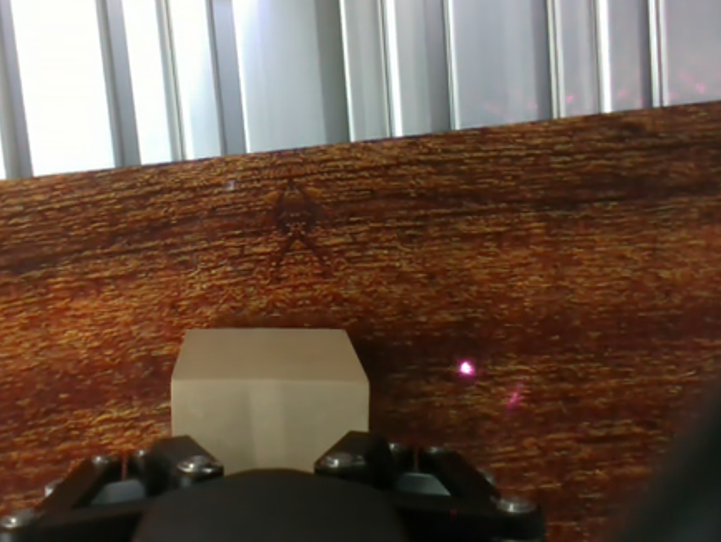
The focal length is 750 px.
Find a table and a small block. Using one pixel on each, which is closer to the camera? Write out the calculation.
Table: at (544, 260), depth ≈ 28.8 cm
Small block: at (268, 396), depth ≈ 19.4 cm
Comparison: 19.4 < 28.8
Closer to the camera: small block
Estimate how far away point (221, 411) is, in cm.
19.4
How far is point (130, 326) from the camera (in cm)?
28.6
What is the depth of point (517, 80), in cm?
28.5
